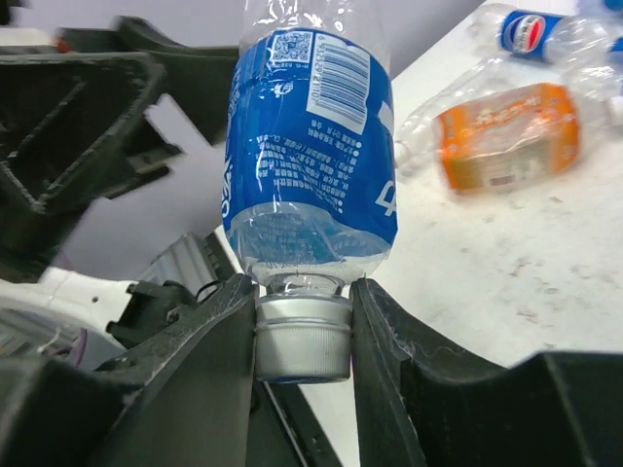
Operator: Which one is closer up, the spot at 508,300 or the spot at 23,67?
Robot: The spot at 23,67
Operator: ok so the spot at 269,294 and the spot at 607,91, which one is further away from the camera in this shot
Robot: The spot at 607,91
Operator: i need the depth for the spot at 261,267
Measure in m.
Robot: Roughly 0.130 m
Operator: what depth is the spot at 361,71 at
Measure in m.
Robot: Roughly 0.143 m
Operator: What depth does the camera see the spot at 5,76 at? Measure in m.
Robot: Roughly 0.168 m
